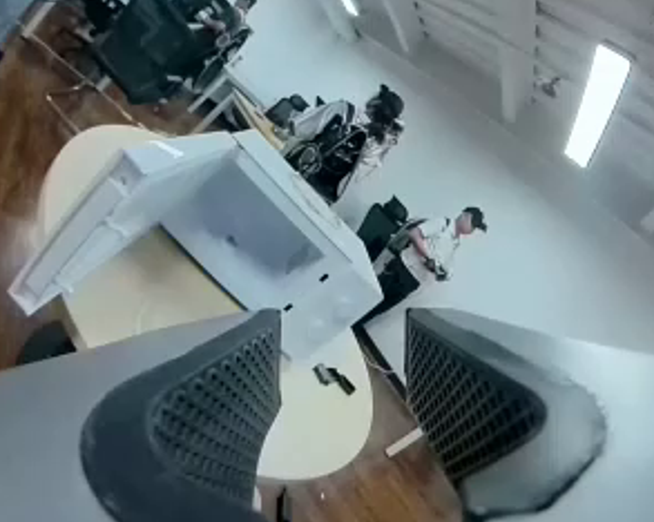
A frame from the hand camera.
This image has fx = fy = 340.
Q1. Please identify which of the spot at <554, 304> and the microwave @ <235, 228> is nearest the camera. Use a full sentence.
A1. Looking at the spot at <554, 304> and the microwave @ <235, 228>, what sits nearer the lens is the microwave @ <235, 228>.

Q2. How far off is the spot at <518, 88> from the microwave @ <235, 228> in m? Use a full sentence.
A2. A string stretched from the microwave @ <235, 228> to the spot at <518, 88> would measure 3.00 m.

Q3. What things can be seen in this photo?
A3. There is an open white microwave on a pale round table, two textured gripper fingers, people, dark chairs, a wooden floor, white walls and ceiling lights.

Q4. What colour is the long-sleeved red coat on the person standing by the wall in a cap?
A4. The top isn't a red coat; it's white.

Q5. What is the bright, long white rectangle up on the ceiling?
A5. It is a ceiling light that is switched on.

